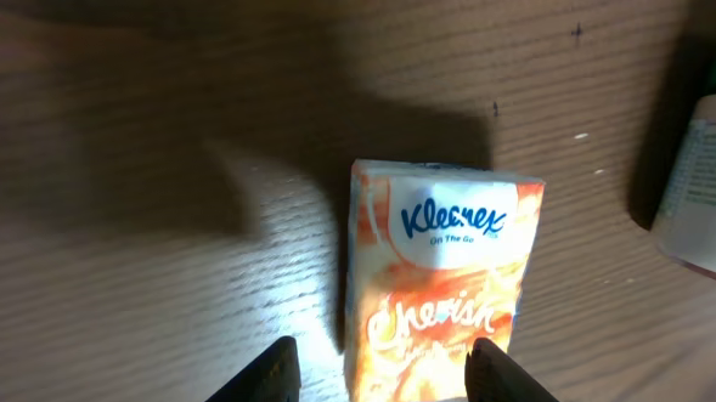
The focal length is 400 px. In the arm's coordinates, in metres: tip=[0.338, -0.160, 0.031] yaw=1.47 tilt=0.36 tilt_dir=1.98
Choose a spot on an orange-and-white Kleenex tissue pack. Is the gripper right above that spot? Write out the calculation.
Orange-and-white Kleenex tissue pack: pixel (445, 218)
Going straight down, the gripper lands at: (362, 333)
Gap right in the image ~ 0.020 m
Gap up in the image ~ 0.031 m
Image right, in the arm's axes = (cos(yaw), sin(yaw)) = (cos(1.47), sin(1.47)) = (0.101, 0.995)
Image up, in the arm's axes = (-sin(yaw), cos(yaw)) = (-0.995, 0.101)
Move = gap right * image right + gap up * image up = 0.020 * (0.101, 0.995) + 0.031 * (-0.995, 0.101) = (-0.029, 0.023) m
New position = tip + move = (0.338, -0.160) + (-0.029, 0.023) = (0.309, -0.137) m
Distance to move = sqrt((-0.029)**2 + 0.023**2) = 0.037 m
Lined up (within 0.02 m)? 0.037 >= 0.02, so no
